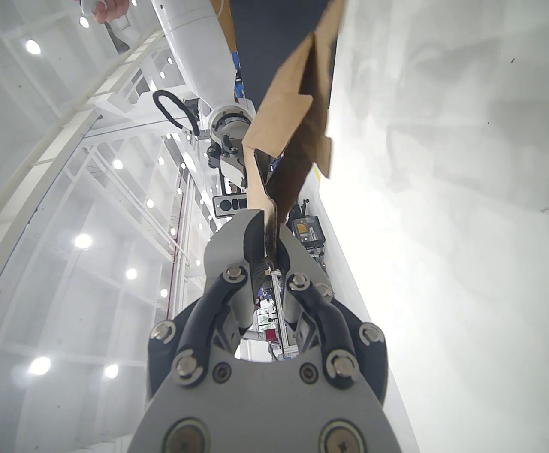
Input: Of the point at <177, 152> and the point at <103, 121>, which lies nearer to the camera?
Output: the point at <103, 121>
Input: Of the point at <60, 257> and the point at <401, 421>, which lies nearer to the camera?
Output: the point at <401, 421>
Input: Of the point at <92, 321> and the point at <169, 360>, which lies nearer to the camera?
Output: the point at <169, 360>
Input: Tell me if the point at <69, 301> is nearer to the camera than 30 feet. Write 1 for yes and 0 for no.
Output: 1
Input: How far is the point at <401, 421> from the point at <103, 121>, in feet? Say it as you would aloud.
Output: twenty-five feet
